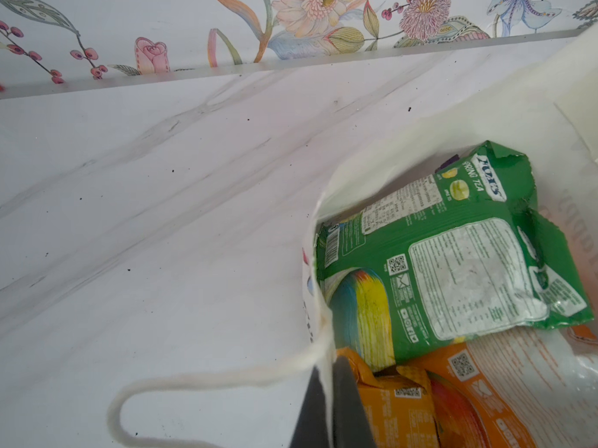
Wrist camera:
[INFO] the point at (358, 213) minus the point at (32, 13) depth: -17.2cm.
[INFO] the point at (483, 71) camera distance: 45.6cm.
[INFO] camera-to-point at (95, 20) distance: 41.7cm.
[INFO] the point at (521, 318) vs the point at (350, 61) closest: The point at (521, 318).
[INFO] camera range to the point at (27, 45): 43.4cm.
